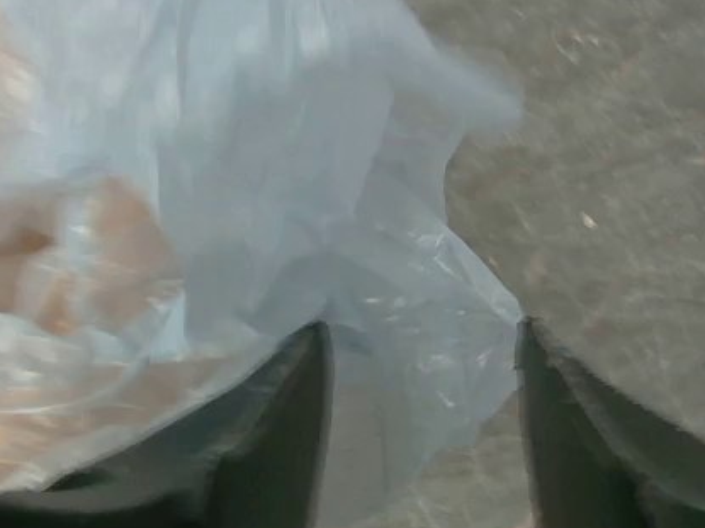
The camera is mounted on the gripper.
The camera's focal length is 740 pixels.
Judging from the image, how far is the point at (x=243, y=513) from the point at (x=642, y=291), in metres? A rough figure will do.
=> 0.41 m.
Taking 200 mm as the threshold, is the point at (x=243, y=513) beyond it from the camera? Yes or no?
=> No.
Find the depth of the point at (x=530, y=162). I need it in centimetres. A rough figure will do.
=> 48 cm.
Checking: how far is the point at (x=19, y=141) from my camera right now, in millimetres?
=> 194 mm.
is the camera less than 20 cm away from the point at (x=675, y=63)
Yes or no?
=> No.
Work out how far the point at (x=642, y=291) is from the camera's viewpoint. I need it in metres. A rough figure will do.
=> 0.44 m.
